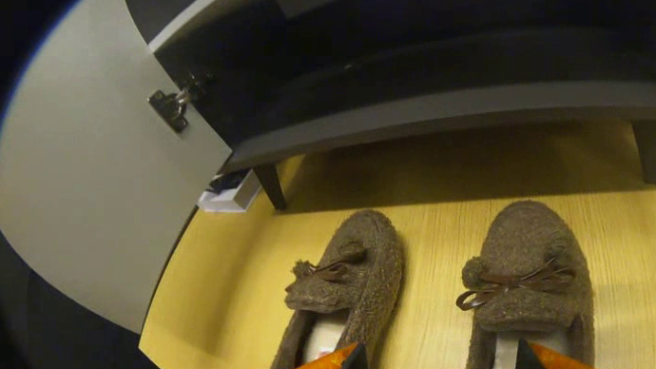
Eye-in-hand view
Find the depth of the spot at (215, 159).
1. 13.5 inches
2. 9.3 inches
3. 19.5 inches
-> 1. 13.5 inches
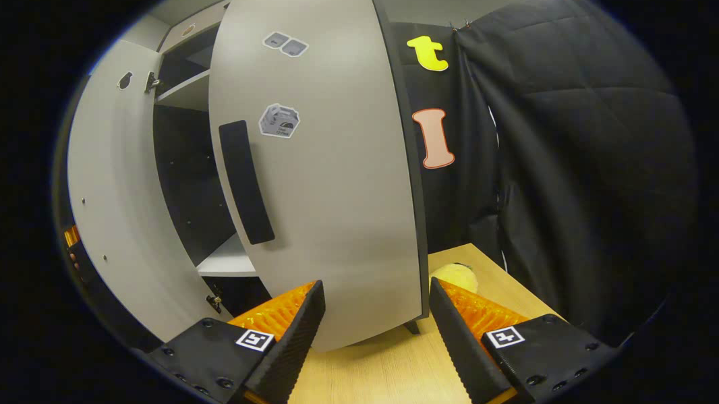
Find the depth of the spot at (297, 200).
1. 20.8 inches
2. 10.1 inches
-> 2. 10.1 inches
